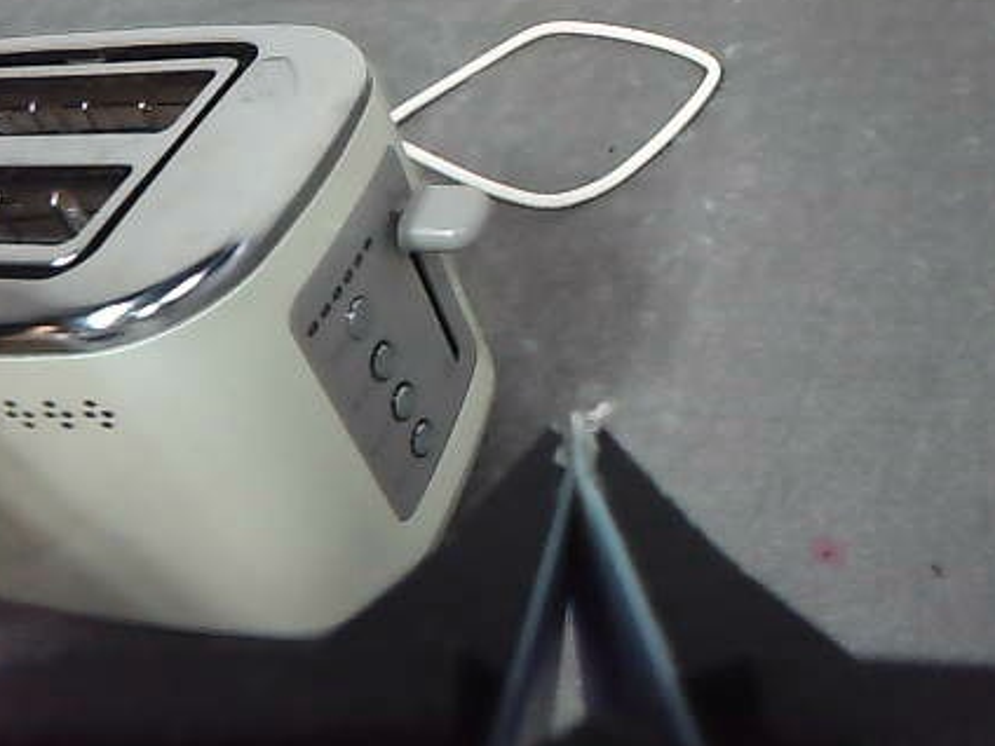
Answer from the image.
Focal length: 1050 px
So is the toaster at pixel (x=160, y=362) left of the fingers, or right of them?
left
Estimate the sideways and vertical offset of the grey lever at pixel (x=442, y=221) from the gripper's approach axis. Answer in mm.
49 mm to the left / 47 mm down
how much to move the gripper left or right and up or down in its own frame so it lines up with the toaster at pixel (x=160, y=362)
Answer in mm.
115 mm to the left / 59 mm down
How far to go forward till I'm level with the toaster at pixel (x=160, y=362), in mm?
137 mm
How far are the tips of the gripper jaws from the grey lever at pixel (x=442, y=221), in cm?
22.3 cm
